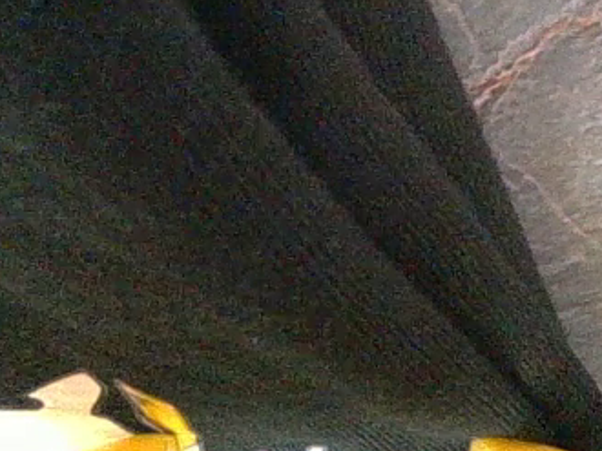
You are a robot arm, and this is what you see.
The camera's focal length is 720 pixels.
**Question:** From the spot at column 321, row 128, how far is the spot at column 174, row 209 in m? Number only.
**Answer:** 0.017

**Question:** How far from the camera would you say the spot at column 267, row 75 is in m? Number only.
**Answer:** 0.070

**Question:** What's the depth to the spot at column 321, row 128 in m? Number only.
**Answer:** 0.072

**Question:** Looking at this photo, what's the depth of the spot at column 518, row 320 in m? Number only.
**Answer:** 0.080

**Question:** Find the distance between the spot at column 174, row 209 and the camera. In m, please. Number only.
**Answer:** 0.074

